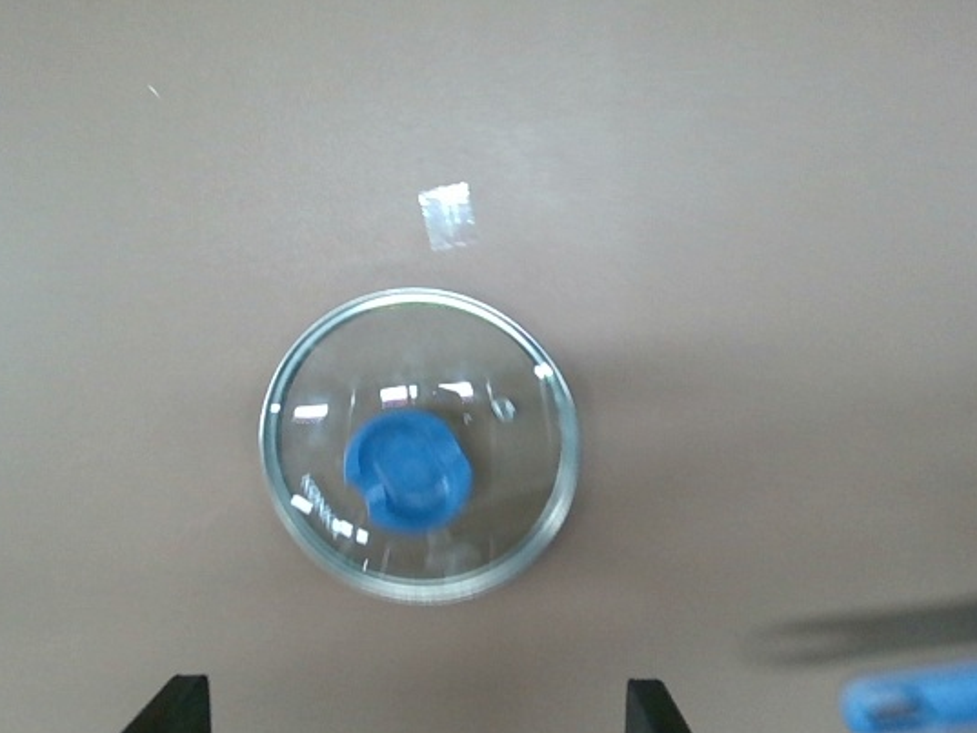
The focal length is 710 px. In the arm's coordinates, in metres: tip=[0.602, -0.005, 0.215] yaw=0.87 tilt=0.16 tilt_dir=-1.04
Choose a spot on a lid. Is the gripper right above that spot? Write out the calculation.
Lid: at (419, 444)
Going straight down, the gripper lands at: (464, 468)
Gap right in the image: about -0.021 m
Gap up in the image: about 0.012 m
Image right, in the arm's axes = (cos(yaw), sin(yaw)) = (cos(0.87), sin(0.87)) = (0.645, 0.764)
Image up, in the arm's axes = (-sin(yaw), cos(yaw)) = (-0.764, 0.645)
Move = gap right * image right + gap up * image up = -0.021 * (0.645, 0.764) + 0.012 * (-0.764, 0.645) = (-0.023, -0.008) m
New position = tip + move = (0.602, -0.005) + (-0.023, -0.008) = (0.579, -0.013) m
Distance to move = sqrt((-0.023)^2 + (-0.008)^2) = 0.024 m
Lined up (within 0.02 m)? 0.024 >= 0.02, so no
